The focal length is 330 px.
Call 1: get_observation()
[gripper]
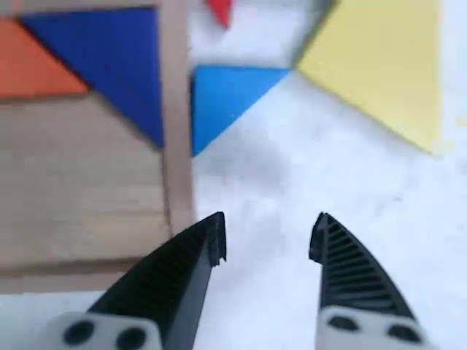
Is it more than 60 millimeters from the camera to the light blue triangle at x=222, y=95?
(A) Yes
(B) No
A
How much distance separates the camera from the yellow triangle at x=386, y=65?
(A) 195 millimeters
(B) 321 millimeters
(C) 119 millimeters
C
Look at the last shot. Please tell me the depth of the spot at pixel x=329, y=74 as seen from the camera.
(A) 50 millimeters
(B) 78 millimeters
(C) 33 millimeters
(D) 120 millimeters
D
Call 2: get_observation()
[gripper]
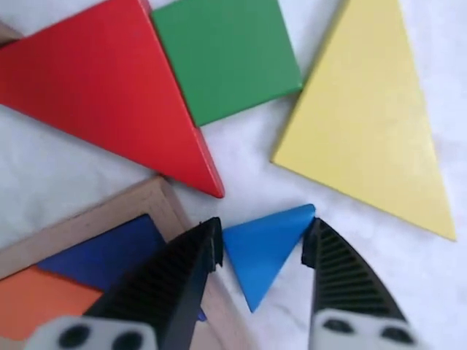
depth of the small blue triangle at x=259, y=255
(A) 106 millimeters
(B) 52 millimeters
A
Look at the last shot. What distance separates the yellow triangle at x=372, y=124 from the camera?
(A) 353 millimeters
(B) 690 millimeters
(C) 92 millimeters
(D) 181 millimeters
C
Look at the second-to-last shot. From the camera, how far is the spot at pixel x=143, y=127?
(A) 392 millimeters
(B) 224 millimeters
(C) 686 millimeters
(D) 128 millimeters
D
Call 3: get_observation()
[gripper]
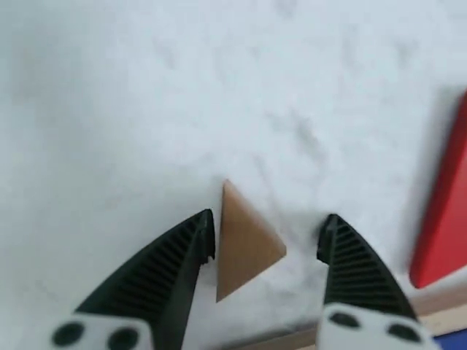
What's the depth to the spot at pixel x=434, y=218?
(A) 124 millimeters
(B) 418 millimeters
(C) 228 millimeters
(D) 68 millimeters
A
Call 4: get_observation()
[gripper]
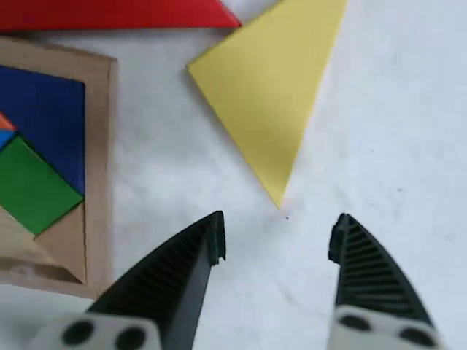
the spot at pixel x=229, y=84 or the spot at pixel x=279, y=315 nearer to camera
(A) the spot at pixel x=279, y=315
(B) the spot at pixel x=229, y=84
B
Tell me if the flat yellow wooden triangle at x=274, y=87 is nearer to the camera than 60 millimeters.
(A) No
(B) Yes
A
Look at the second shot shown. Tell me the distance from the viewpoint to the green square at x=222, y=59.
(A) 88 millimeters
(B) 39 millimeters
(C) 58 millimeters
A
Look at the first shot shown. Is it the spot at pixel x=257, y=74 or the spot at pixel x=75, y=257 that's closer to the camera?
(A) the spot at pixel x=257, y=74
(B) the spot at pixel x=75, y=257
A
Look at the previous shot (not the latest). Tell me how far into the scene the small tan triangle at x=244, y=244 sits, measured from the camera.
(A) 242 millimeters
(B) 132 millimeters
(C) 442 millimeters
B
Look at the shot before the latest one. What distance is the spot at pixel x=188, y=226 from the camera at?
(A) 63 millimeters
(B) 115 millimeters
B
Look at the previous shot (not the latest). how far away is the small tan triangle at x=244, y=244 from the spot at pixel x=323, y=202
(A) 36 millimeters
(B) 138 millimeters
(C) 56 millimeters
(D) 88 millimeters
A
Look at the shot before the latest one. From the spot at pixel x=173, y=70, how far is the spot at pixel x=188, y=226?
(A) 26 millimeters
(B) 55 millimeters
B
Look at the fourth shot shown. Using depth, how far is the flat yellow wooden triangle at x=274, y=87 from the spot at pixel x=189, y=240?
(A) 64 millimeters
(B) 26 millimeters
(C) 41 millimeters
A
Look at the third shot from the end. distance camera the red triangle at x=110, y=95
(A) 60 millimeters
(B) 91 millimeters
B
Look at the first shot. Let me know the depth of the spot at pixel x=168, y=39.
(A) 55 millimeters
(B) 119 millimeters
B
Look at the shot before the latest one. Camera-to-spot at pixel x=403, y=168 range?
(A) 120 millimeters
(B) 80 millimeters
A
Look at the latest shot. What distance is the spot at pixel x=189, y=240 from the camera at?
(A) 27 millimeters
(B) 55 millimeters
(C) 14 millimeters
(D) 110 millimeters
D
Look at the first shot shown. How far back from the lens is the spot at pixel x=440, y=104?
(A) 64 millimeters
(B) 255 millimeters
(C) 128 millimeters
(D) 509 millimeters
C
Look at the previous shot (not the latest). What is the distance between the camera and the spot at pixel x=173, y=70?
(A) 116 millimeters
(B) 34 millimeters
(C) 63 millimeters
A
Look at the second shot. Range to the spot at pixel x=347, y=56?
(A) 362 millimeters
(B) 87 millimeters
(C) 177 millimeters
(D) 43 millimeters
B
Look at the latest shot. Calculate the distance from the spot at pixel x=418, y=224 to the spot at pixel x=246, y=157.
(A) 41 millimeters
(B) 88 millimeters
B
